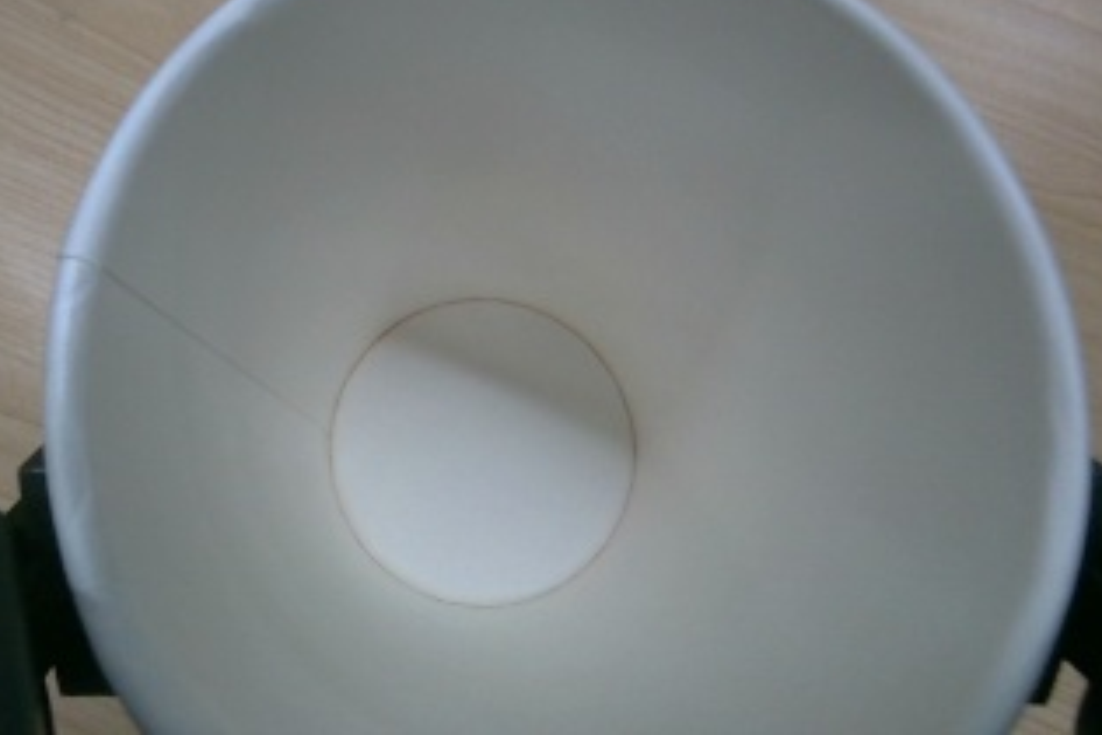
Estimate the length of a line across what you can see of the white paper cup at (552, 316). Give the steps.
Actual size ≈ 9.1 cm
Edges: (54, 316), (1068, 316)
Apparent size = 1068 - 54 = 1014 px
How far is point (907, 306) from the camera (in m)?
0.080
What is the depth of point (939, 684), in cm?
6.4
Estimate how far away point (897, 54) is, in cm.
7.5
